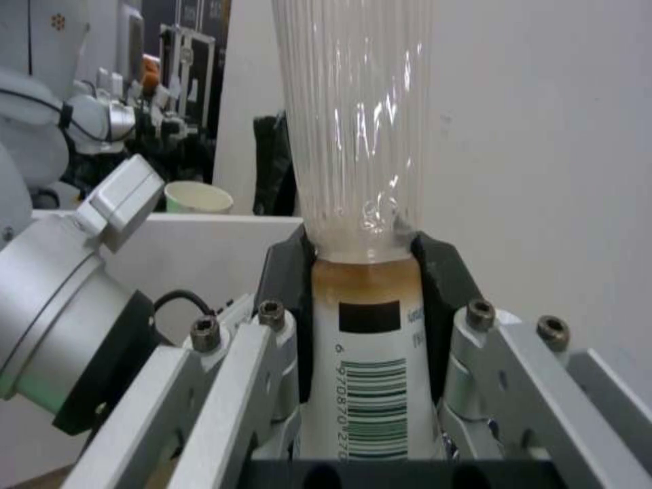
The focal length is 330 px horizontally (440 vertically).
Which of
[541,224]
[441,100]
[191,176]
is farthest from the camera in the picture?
[191,176]

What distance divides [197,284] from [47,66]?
0.608 meters

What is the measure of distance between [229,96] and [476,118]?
1.426 m

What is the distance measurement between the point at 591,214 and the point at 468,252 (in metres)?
0.244

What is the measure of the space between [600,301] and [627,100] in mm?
268

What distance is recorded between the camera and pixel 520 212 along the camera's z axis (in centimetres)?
70.7

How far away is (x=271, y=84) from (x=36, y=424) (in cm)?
119.5

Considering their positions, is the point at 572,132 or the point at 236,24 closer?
the point at 572,132

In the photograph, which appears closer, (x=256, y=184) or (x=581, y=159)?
(x=581, y=159)

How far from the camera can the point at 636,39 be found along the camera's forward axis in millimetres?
567

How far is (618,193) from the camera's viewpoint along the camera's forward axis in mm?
581

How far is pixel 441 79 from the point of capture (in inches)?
33.52

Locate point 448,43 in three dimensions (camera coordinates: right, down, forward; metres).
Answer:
(0.303, -0.385, 0.835)

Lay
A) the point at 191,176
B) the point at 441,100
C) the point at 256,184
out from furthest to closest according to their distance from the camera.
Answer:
the point at 191,176, the point at 256,184, the point at 441,100

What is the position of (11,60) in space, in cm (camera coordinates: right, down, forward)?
(-75.9, -33.2, 78.5)

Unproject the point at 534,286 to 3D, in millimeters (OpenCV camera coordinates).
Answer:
(428, 64, 686)

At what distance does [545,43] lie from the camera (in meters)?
0.670

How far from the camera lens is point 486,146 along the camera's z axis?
763mm

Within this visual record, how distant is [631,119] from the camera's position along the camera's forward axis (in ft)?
1.860

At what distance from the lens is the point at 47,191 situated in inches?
38.33

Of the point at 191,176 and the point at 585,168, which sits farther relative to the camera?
the point at 191,176

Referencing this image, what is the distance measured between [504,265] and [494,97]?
0.940 ft

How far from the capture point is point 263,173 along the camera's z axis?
4.525 ft
